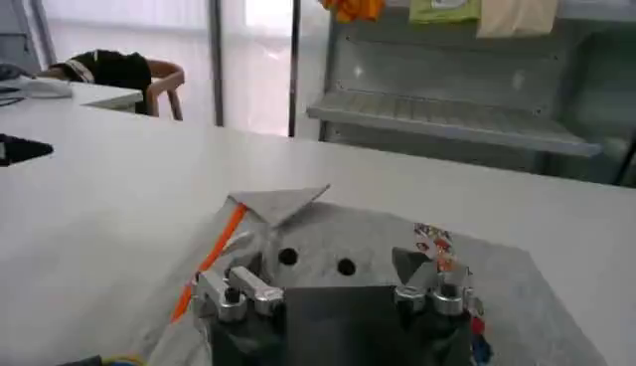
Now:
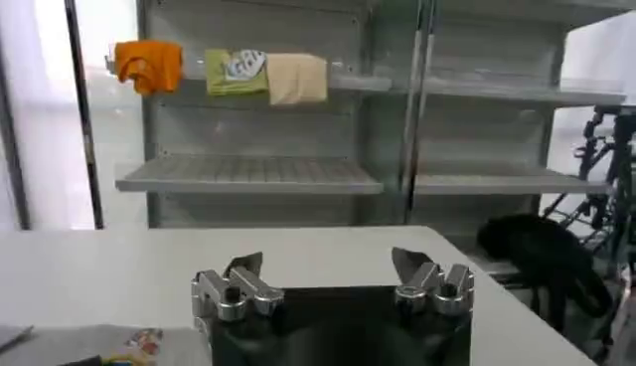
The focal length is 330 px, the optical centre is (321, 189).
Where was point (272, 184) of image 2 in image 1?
[458, 129]
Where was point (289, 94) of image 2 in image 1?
[503, 25]
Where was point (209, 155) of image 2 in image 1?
[383, 93]
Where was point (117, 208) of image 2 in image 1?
hidden
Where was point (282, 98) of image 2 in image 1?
[493, 30]
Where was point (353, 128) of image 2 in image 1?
[558, 76]
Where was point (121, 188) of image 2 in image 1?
[309, 114]
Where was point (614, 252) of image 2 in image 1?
out of view
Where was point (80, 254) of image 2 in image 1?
[320, 160]
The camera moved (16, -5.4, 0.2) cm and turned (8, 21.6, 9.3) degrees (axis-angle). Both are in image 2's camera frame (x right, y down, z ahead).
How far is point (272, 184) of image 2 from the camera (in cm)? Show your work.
Same point in image 1: (458, 129)
Lens distortion: small
With the camera's turn undone = (458, 129) rotated by (-8, -21.6, -9.3) degrees = (319, 169)
Shift in x = 319 - 272 = 47 px
Pixels from centre = 319 - 321 = -2 px
Depth = (focal length · move right - pixels from centre · move ahead) / shift = (330 · 16 - (-2) · 0.2) / 47 = (5280 - (-0.4)) / 47 = 5280.4 / 47 = 112.3 cm
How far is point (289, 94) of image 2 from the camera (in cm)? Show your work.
Same point in image 1: (503, 25)
Lens distortion: small
With the camera's turn undone = (503, 25) rotated by (-8, -21.6, -9.3) degrees = (338, 79)
Shift in x = 338 - 289 = 49 px
Pixels from centre = 338 - 321 = 17 px
Depth = (focal length · move right - pixels from centre · move ahead) / shift = (330 · 16 - 17 · 0.2) / 49 = (5280 - 3.4) / 49 = 5276.6 / 49 = 107.7 cm
